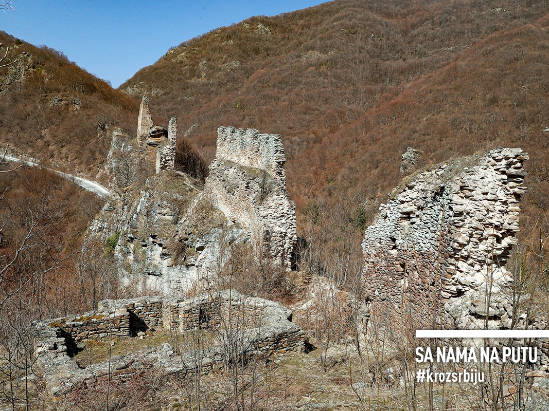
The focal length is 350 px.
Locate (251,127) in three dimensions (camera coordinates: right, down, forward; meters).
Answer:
(-2.99, -10.18, 45.55)

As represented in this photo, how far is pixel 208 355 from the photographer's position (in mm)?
6957

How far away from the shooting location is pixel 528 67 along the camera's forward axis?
34190mm

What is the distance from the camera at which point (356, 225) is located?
22.8m

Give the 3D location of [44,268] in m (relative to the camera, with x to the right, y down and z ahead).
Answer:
(-12.48, 3.45, 18.51)

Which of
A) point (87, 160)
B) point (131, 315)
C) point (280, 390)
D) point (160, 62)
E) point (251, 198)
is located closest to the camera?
point (280, 390)

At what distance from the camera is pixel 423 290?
7.96 meters

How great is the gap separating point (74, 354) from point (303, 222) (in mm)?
17834

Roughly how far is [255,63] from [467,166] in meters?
58.6

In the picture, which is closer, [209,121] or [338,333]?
[338,333]

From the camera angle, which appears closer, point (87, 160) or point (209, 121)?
point (87, 160)

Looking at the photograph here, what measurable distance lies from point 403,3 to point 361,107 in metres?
50.3

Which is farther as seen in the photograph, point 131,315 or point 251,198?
point 251,198

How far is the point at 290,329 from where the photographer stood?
8159 millimetres

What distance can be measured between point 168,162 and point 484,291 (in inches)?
677

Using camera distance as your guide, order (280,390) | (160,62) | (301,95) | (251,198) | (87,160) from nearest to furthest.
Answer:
(280,390) < (251,198) < (87,160) < (301,95) < (160,62)

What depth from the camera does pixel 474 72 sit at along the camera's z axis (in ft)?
125

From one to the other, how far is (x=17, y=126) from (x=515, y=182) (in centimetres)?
4162

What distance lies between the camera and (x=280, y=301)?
485 inches

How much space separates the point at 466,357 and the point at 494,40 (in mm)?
49930

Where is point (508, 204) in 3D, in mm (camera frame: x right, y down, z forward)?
(4583, -15, 7030)

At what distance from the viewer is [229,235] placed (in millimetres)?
15158

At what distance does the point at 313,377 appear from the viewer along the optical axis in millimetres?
7024
